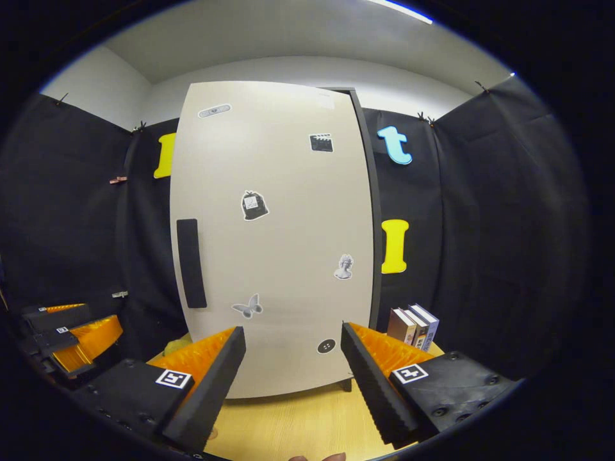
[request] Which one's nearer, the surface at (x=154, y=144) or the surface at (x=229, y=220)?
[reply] Of the surface at (x=229, y=220) and the surface at (x=154, y=144), the one nearer the lens is the surface at (x=229, y=220).
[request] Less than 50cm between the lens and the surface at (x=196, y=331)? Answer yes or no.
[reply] Yes.
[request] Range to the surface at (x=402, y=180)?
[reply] The surface at (x=402, y=180) lies at roughly 95.5cm from the camera.
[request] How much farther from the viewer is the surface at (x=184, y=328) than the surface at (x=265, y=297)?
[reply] The camera's distance to the surface at (x=184, y=328) is greater than its distance to the surface at (x=265, y=297) by 43.1cm.
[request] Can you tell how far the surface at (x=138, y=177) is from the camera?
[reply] The z-distance from the camera to the surface at (x=138, y=177) is 70.3cm.
